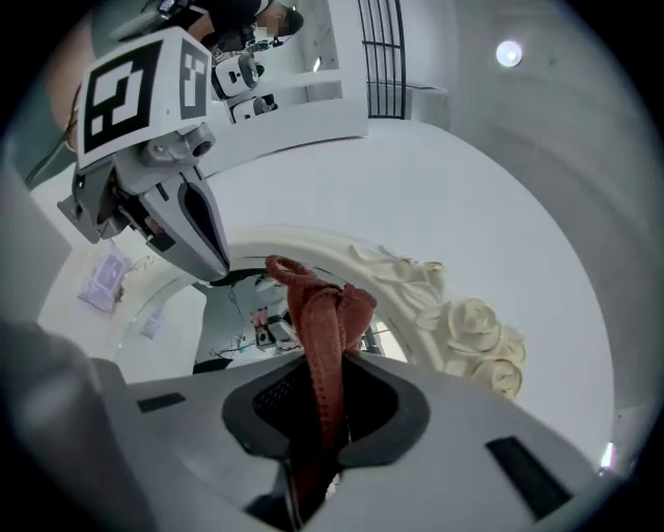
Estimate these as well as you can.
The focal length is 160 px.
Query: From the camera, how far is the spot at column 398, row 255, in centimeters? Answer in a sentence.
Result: The spot at column 398, row 255 sits 16.9 centimeters from the camera.
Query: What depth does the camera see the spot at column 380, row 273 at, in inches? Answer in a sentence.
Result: The estimated depth of the spot at column 380, row 273 from the camera is 6.1 inches.
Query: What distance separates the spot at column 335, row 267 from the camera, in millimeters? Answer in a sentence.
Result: The estimated depth of the spot at column 335, row 267 from the camera is 185 millimeters.
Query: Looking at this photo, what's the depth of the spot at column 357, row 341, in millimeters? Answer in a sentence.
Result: The z-distance from the camera to the spot at column 357, row 341 is 101 millimeters.
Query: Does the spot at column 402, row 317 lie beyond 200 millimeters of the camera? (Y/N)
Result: N
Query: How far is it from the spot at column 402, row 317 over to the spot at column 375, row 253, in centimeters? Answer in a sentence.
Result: distance from the spot at column 402, row 317 to the spot at column 375, row 253 is roughly 7.3 centimeters
